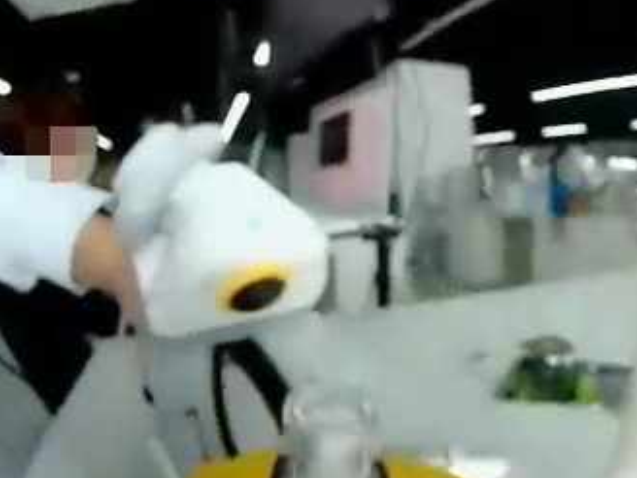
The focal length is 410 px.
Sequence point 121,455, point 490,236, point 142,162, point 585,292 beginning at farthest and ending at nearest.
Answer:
point 490,236
point 585,292
point 121,455
point 142,162

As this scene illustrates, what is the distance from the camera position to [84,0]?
2341 millimetres

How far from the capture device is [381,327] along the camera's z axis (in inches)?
21.55

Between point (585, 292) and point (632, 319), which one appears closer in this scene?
point (632, 319)

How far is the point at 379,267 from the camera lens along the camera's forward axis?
869mm

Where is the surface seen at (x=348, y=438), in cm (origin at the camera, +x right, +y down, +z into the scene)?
(0.8, 5.8, 11.0)

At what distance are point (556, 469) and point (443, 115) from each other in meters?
4.007

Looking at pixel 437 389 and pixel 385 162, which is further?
pixel 385 162

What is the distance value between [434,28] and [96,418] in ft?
13.706

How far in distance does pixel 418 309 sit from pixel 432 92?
3.707 metres

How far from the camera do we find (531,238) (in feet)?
8.970

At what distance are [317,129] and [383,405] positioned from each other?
28.98 inches

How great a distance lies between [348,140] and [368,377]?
0.530 metres

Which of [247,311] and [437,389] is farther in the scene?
[437,389]

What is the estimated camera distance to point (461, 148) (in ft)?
12.185

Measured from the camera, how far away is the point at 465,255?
3.360m

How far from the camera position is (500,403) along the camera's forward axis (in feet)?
1.045

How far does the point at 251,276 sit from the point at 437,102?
412.1 cm

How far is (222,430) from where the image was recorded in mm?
156

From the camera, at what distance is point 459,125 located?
3.757m

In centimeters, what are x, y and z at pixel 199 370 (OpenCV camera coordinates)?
(-5.1, 5.5, 16.4)

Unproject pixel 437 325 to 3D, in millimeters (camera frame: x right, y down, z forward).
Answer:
(165, 118, 544)

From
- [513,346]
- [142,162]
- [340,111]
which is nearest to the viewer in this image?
[142,162]
